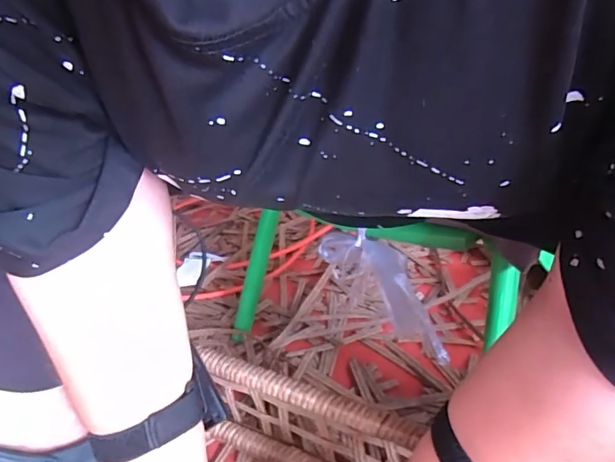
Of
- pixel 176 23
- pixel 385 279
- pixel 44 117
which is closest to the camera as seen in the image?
pixel 176 23

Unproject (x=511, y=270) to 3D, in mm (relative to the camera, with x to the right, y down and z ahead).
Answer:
(215, 42, 482)

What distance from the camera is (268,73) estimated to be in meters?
0.178

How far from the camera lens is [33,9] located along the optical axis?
0.558 ft

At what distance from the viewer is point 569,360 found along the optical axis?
210 mm

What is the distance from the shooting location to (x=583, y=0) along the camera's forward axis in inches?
4.54

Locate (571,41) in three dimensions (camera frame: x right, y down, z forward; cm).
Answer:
(7.2, -5.2, 12.5)

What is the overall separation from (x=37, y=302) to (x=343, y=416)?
0.884ft

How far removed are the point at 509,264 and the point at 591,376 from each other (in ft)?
0.931

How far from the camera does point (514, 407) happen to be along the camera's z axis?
23.6 centimetres

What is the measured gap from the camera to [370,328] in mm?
712

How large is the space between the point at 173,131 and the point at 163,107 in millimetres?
12

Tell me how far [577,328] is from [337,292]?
1.990ft

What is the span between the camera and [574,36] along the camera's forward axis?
0.123m

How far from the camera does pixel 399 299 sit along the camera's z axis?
44.5 centimetres

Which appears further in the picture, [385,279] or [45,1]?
[385,279]

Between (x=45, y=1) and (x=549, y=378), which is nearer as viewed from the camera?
(x=45, y=1)

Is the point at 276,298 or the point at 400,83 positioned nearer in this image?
the point at 400,83

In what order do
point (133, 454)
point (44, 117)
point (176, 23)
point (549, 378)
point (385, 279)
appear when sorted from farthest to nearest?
point (385, 279)
point (133, 454)
point (549, 378)
point (44, 117)
point (176, 23)

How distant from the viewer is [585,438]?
8.43 inches

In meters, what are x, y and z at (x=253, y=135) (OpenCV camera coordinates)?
(-0.023, -0.042, 0.199)

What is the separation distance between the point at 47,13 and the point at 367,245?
1.173 ft

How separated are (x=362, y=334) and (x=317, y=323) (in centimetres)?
7.7
